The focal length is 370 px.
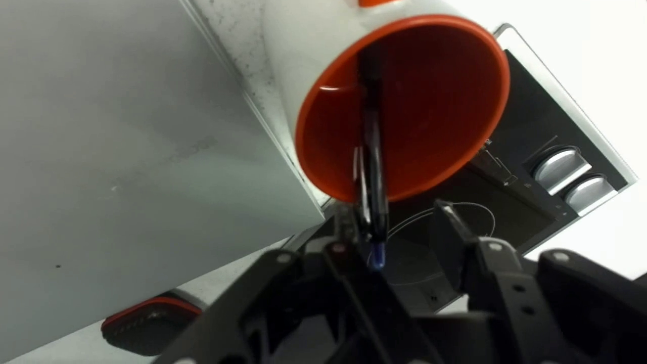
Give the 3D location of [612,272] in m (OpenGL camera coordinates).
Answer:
(0.086, -0.027, -0.111)

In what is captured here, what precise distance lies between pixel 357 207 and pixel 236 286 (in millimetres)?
65

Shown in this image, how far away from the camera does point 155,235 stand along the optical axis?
0.862ft

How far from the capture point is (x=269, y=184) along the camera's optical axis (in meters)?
0.256

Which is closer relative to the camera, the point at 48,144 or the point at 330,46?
the point at 330,46

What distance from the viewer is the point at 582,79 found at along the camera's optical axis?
0.914ft

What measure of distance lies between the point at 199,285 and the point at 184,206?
12.4 cm

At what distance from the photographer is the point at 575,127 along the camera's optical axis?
309 millimetres

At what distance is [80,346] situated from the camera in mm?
370

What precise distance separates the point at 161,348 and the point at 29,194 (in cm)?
20.8

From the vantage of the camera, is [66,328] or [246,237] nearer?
[246,237]

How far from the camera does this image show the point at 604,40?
25.8cm

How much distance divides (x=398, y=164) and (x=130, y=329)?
0.936ft

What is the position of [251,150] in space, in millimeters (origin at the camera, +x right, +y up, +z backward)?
(-46, 21, -233)

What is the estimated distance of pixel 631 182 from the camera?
393 millimetres

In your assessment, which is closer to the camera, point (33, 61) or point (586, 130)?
point (33, 61)

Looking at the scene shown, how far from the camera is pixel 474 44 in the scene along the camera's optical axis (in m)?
0.130
